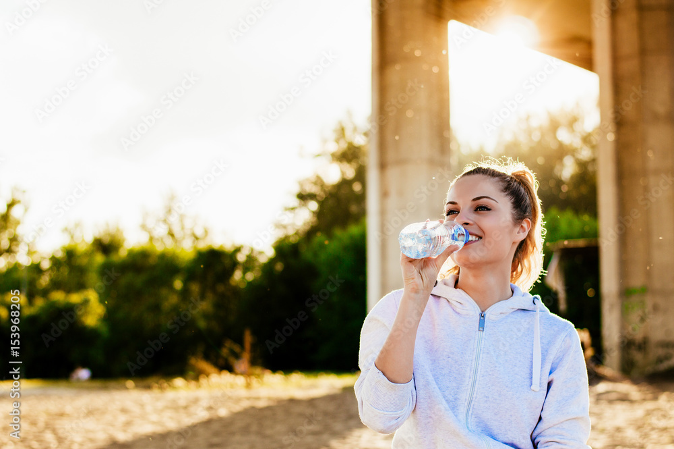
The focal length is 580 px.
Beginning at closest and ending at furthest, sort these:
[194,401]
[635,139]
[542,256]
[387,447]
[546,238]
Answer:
[542,256] < [387,447] < [194,401] < [635,139] < [546,238]

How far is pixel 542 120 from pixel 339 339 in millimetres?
15849

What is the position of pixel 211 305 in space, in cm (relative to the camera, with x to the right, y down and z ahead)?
(-356, 229, 1653)

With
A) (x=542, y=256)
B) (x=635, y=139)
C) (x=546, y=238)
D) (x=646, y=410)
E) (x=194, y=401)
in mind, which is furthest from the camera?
(x=546, y=238)

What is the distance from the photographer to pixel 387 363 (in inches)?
67.7

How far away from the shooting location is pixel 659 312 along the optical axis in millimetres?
10133

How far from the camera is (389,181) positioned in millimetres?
8836

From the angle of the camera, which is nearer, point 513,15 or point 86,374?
point 513,15

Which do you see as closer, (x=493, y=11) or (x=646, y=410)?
(x=646, y=410)

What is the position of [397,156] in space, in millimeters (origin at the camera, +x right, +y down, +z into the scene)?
(900, -1006, 8719)

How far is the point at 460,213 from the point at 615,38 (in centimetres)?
1019

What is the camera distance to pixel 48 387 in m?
12.2

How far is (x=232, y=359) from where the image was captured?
527 inches

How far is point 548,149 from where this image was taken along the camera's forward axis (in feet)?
84.0

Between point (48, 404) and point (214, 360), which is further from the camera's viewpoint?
point (214, 360)

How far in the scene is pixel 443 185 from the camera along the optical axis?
8.58 meters

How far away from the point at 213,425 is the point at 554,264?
740cm

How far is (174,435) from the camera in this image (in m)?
6.02

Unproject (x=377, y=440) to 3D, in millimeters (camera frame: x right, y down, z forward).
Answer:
(388, 2085, 5648)

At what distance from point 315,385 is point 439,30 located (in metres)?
6.41

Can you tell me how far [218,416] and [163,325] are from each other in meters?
10.8

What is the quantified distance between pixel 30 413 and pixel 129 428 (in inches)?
78.2

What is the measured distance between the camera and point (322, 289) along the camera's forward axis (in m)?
17.3
